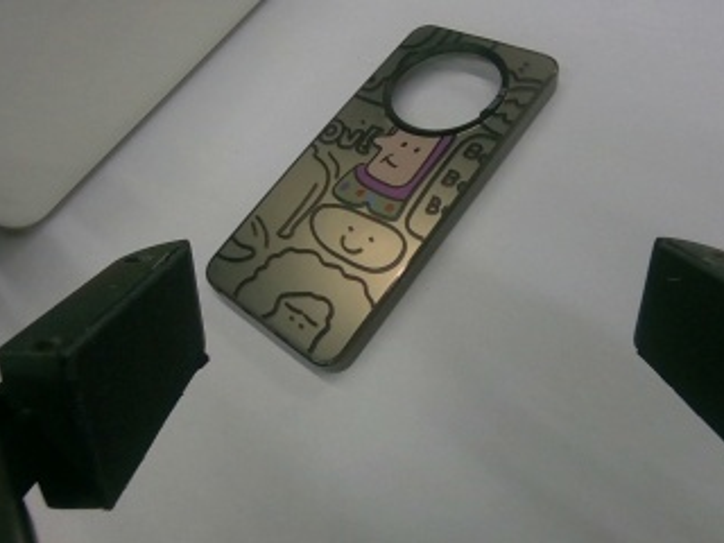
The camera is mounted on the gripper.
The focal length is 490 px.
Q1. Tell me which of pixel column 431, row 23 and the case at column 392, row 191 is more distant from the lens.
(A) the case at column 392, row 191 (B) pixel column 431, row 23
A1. B

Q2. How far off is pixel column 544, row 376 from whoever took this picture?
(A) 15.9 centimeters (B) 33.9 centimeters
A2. A

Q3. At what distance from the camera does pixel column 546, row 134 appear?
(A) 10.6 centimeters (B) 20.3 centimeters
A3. B

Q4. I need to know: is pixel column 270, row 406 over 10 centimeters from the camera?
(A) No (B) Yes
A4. B

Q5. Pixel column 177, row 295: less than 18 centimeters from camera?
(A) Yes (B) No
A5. A

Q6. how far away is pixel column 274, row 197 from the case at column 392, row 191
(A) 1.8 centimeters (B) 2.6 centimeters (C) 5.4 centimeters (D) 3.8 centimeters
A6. C

